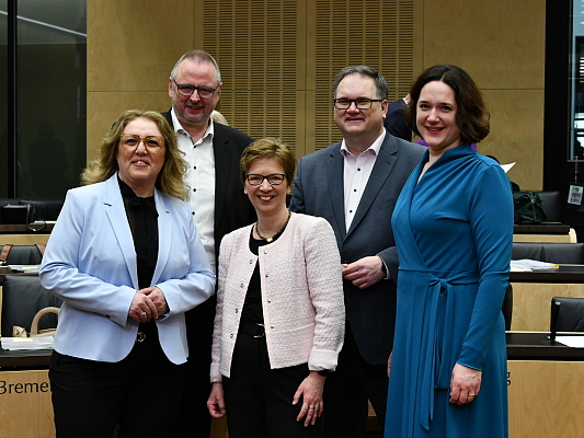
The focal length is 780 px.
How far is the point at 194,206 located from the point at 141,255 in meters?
0.54

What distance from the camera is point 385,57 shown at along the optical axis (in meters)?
9.99

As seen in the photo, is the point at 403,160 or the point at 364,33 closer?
the point at 403,160

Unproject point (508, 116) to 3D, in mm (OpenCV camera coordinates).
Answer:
(2727, -1288, 9787)

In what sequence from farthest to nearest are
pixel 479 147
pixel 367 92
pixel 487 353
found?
pixel 479 147, pixel 367 92, pixel 487 353

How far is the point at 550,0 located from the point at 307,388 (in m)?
8.57

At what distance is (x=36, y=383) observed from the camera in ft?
10.4

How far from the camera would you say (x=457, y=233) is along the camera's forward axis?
233 centimetres

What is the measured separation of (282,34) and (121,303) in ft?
26.6

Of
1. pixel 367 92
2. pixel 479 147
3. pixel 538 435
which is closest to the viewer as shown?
pixel 367 92

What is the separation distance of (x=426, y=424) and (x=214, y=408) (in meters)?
0.76

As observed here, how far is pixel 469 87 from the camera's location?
2.40 m

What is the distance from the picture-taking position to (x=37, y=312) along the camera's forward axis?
3.54 m

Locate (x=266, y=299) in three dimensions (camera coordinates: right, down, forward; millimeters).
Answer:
(-84, 267, 2576)

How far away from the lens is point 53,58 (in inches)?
432

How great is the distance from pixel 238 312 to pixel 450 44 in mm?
7938

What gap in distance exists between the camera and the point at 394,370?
2.48 m

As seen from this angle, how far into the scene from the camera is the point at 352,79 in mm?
2843

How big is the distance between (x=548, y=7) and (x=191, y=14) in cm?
456

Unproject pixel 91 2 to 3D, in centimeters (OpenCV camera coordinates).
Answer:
(-265, -286, 1028)

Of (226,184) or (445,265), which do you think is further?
(226,184)

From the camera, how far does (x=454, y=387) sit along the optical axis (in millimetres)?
2266

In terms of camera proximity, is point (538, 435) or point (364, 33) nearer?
point (538, 435)
